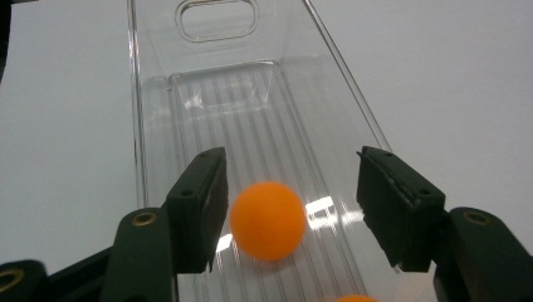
**Edge to edge, how wide is the orange ball seen at (267, 217) (centimeters)?**
3.9 centimeters.

**Need depth of the orange ball seen at (267, 217) from the camera. (in centimeters)**
13.4 centimeters.

